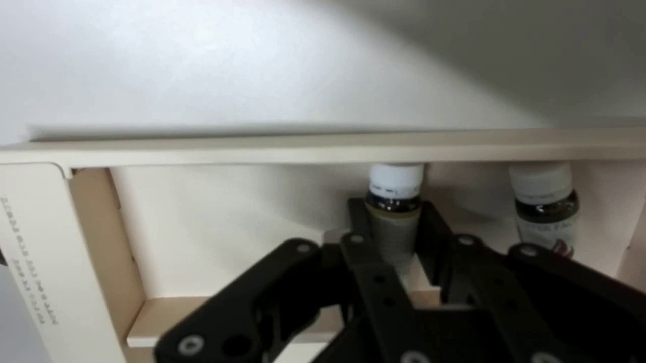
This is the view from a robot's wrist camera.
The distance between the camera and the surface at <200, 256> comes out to 18.1 cm.
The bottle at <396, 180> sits 14.6 cm from the camera.
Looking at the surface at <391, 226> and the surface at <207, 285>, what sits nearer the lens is the surface at <391, 226>.
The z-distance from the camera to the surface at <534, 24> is 14.4 cm.
